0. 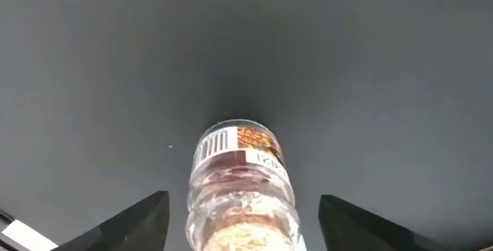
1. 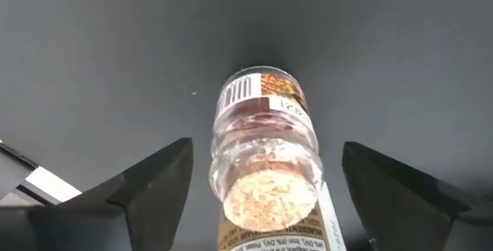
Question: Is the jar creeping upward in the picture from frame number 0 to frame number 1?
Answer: yes

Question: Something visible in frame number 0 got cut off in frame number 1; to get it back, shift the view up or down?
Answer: up

